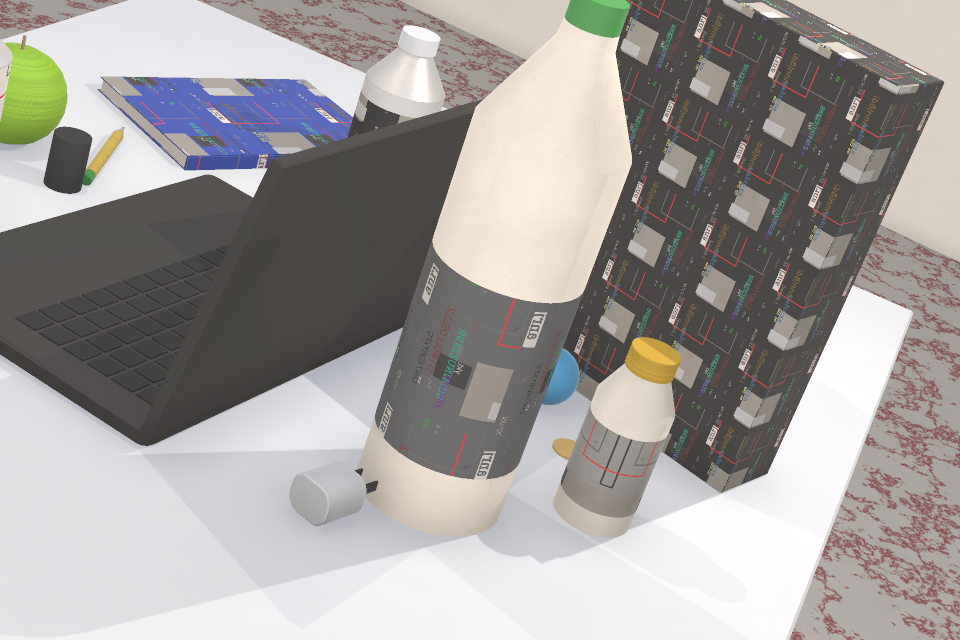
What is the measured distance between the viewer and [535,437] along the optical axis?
111.1 cm

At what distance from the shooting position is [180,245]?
3.832 feet

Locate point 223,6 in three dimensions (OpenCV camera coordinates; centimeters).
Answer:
(-65.1, -79.5, 439.2)

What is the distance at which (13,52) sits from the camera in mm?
1222

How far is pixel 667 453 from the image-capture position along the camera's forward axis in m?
1.14

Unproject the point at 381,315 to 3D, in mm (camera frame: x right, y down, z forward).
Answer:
(-64, -3, 1133)

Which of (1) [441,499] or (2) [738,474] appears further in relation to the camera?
(2) [738,474]

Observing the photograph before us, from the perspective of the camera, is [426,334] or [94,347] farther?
[94,347]

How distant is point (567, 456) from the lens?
1098mm

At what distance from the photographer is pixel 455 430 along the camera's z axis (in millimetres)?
947

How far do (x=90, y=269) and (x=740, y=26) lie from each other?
0.43m

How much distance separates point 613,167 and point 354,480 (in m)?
0.23

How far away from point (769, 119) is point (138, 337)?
1.328 feet

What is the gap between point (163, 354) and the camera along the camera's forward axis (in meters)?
1.04

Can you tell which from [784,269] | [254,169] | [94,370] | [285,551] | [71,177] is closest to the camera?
[285,551]

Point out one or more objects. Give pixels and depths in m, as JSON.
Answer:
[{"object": "book", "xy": [228, 118], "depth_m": 1.389}, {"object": "bottle", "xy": [502, 280], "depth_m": 0.907}]

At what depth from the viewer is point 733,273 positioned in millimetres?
1088

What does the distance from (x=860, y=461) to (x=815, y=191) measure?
2275 millimetres
